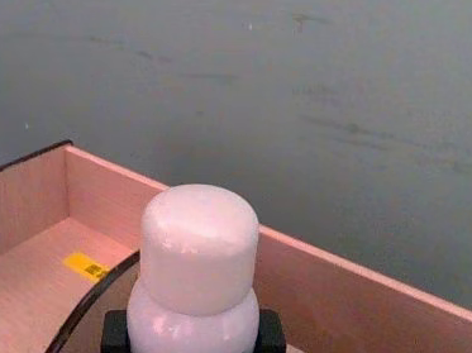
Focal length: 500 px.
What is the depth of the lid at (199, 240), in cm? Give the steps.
Actual size ≈ 3.7 cm
Edge pixels: (199, 185), (199, 314)
Size in pixels = 314 − 185 = 129 px
Distance = focal length × actual size / size in pixels = 500 × 3.7 / 129 = 14.3 cm
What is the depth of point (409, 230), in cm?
30.0
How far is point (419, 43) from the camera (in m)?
0.26
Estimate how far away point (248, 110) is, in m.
0.34
